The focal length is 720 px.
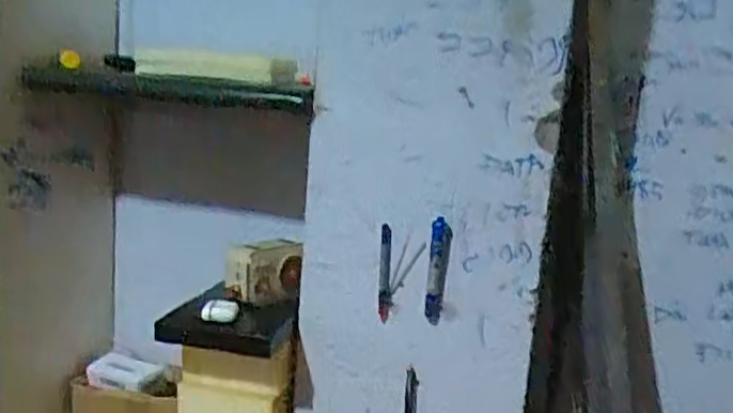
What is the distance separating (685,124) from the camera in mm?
1207

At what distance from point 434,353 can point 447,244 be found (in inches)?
6.17

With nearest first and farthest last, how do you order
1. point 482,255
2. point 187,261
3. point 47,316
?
1. point 482,255
2. point 187,261
3. point 47,316

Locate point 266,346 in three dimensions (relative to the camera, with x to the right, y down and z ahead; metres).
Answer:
(-0.139, 0.194, 1.005)

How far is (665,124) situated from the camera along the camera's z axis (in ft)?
3.967

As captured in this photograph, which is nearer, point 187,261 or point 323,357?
point 323,357

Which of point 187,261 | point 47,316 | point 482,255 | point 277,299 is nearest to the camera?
point 482,255

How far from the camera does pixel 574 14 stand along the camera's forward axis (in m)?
1.133

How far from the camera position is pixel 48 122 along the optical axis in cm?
113.7

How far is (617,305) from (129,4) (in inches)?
35.27

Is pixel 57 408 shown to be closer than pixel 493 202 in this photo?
No

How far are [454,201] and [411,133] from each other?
113mm

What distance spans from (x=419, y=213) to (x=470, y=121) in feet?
0.538

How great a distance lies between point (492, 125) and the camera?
104.9 centimetres

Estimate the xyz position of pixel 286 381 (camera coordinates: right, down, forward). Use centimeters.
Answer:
(-11.2, 24.5, 101.6)

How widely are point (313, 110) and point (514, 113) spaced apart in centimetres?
41.9

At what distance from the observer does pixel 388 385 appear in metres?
1.035

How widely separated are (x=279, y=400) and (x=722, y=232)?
76.2 centimetres

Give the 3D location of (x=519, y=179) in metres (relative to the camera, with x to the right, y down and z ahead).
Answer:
(0.216, -0.038, 1.020)

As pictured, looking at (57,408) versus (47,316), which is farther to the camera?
(47,316)

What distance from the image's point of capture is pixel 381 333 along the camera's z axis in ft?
3.375

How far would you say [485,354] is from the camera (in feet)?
3.358

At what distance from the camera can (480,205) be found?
1.014 meters
